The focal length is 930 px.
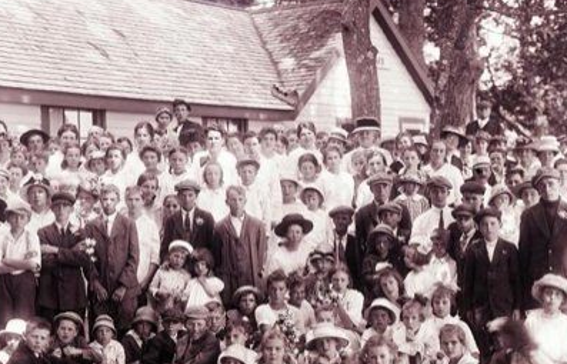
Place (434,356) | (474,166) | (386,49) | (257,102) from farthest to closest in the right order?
(386,49), (257,102), (474,166), (434,356)

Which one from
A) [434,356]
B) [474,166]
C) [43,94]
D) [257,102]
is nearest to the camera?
[434,356]

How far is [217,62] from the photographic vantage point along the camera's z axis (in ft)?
64.8

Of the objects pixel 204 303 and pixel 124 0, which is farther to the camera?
pixel 124 0

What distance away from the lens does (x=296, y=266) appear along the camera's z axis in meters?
9.39

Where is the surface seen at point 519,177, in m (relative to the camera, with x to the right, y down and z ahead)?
(2.56, -0.05, 10.07)

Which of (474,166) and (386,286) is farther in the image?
(474,166)

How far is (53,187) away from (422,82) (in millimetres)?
15030

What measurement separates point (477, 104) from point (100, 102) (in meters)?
9.28

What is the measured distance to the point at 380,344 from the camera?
294 inches

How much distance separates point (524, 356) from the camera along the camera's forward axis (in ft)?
25.3

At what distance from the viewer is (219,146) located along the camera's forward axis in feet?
35.8

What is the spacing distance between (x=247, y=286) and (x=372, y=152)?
265cm

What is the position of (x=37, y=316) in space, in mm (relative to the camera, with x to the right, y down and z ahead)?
(-2357, 1288, 8955)

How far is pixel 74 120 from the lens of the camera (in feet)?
50.7

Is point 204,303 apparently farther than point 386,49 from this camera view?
No

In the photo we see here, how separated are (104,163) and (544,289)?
5066mm

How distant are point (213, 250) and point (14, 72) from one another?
6.42 m

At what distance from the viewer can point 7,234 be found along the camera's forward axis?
8981 millimetres

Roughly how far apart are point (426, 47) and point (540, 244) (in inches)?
941

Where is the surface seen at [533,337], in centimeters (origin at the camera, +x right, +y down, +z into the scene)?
(209, 130, 777)

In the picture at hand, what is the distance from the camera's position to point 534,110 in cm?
2544

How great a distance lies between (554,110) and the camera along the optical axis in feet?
87.6
